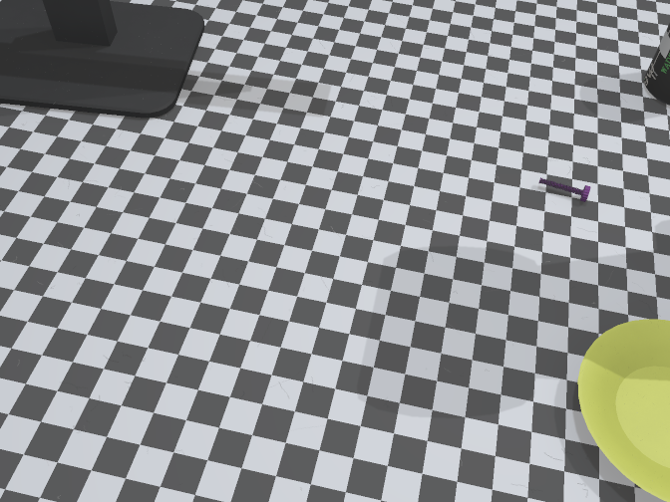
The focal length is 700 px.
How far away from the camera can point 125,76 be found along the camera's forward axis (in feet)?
2.24

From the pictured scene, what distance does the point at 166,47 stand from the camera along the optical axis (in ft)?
2.34

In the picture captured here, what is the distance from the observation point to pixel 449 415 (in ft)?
1.59

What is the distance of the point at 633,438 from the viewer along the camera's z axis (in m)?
0.47

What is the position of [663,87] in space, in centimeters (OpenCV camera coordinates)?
(32.9, -16.4, 68.8)

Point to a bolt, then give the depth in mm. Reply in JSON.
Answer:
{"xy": [568, 188], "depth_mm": 612}

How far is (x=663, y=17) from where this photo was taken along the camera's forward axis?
2.617 feet

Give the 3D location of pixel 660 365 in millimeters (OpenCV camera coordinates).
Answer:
(241, 85, 509)

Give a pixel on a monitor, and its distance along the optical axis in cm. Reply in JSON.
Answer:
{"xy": [80, 57], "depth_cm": 69.9}

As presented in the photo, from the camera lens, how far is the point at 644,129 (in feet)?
2.22

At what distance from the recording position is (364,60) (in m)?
0.73

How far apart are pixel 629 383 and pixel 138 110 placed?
48.3cm

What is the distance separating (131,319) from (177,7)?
405 mm

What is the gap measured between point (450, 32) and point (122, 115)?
0.36 metres

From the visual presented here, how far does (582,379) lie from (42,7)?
65.1 centimetres

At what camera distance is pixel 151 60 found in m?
0.70
